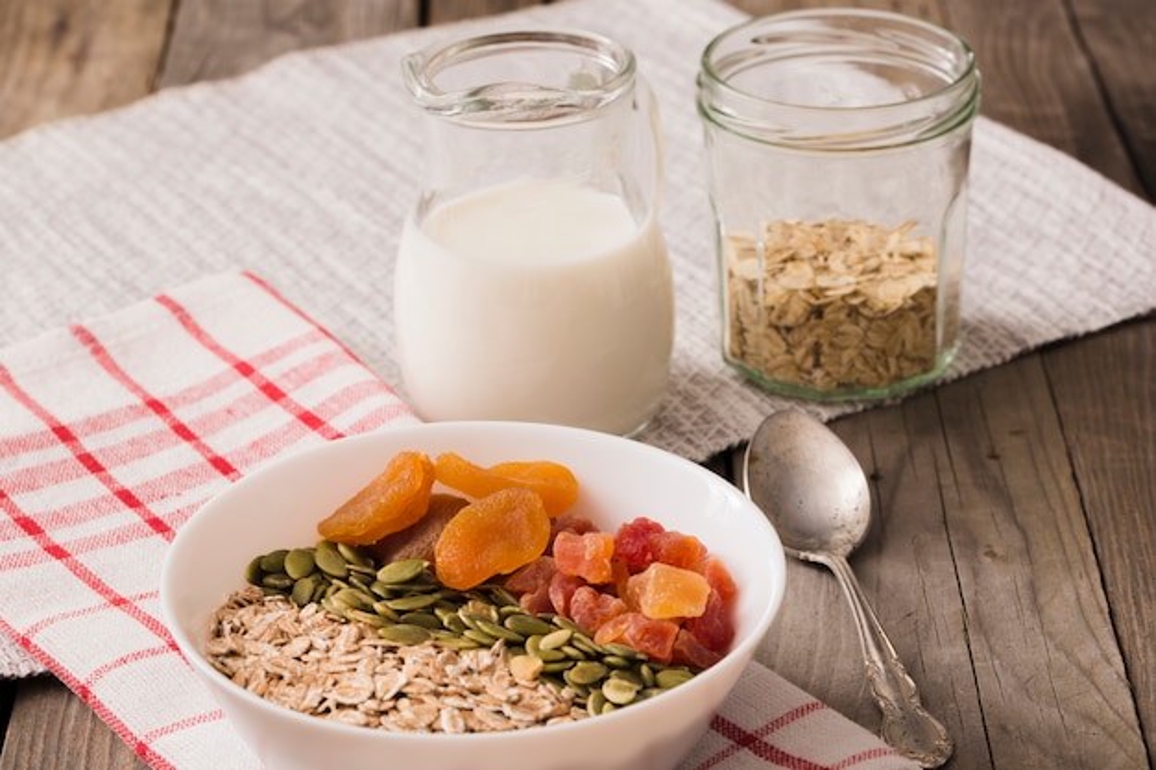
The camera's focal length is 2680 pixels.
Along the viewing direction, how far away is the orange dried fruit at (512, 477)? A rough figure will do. 68 centimetres
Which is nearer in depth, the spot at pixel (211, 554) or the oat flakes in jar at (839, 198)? the spot at pixel (211, 554)
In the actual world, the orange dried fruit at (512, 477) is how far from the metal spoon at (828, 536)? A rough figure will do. 10 centimetres
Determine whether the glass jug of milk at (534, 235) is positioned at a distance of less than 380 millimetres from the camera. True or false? false
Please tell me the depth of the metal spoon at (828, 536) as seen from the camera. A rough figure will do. 72 centimetres
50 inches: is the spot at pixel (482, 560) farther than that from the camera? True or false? false
